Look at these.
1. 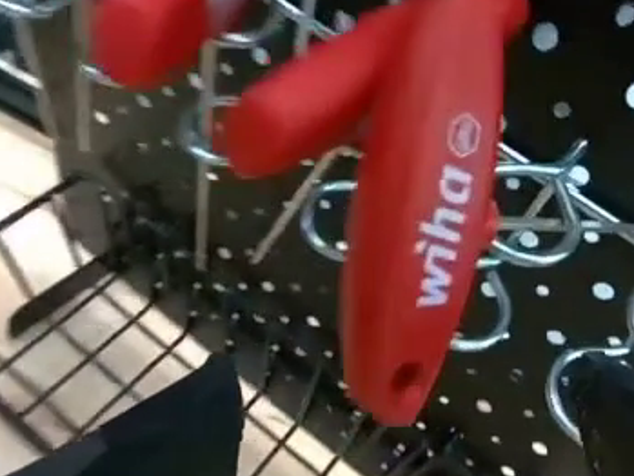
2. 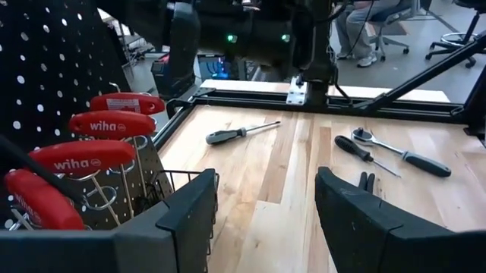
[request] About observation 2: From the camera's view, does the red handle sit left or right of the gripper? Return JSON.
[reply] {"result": "left"}
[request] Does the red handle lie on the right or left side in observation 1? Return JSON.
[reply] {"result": "right"}
